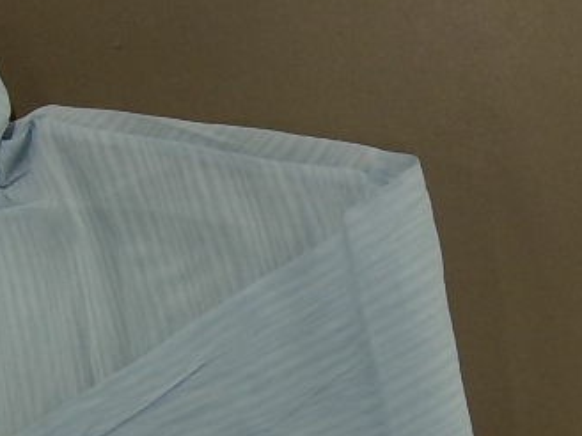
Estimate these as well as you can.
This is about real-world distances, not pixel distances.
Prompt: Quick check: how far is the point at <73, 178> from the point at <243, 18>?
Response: 101 mm

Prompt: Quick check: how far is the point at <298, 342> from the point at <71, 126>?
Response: 138 mm

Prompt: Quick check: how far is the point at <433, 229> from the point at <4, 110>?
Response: 193 mm

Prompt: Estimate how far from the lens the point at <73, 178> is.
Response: 356 mm

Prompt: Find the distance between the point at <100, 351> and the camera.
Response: 344 mm

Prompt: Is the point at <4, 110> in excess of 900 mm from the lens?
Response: no

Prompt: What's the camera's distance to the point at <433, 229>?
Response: 320 mm

